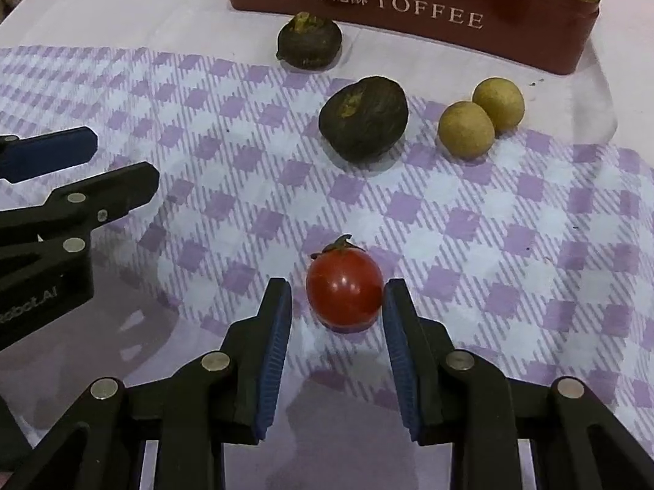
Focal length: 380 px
With x increasing toward the image's left edge, which of the tomato located at (x=343, y=284) or the small tan fruit located at (x=465, y=129) has the smaller x?
A: the tomato
B: the small tan fruit
Answer: B
Someone told to hand over the left one of the small tan fruit located at (x=465, y=129) and the tomato located at (x=343, y=284), as seen in this photo, gives the small tan fruit located at (x=465, y=129). Was that wrong?
A: no
B: yes
Answer: B
With y measured downward from the top of the image, whose center has the higher y number, the tomato located at (x=343, y=284) or the small tan fruit located at (x=465, y=129)?
A: the small tan fruit
B: the tomato
Answer: B
